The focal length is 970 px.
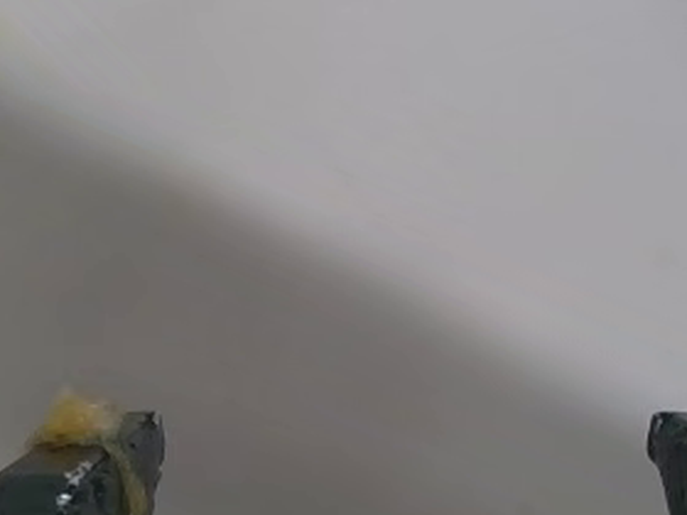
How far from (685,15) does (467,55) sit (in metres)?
0.08

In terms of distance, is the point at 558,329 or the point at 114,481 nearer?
the point at 114,481

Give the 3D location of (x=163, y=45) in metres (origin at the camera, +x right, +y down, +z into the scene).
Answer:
(-0.043, -0.050, 0.237)

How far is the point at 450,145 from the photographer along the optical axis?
0.24m

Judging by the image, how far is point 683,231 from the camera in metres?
0.24

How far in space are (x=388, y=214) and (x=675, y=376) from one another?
73 mm

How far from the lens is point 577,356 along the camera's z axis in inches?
8.30

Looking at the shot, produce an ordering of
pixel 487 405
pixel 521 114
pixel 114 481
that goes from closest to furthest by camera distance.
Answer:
1. pixel 114 481
2. pixel 487 405
3. pixel 521 114

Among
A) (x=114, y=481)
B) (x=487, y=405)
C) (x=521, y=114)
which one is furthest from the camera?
(x=521, y=114)

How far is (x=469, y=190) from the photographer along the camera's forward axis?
0.23 metres

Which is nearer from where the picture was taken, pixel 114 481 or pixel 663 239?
pixel 114 481

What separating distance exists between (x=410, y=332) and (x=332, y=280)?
20 mm

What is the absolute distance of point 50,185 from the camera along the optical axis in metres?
0.20

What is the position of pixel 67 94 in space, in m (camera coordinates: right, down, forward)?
(-0.062, -0.036, 0.220)

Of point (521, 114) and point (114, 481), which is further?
point (521, 114)

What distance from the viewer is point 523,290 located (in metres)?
0.22

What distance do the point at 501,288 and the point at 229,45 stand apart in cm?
8.9

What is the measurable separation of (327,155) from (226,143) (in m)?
0.02

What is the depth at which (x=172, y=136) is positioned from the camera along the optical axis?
0.22m

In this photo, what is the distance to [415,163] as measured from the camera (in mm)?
234

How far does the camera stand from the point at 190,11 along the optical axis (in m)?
0.25

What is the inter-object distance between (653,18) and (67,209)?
180mm

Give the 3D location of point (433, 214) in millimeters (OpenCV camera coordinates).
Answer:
(20, -9, 226)
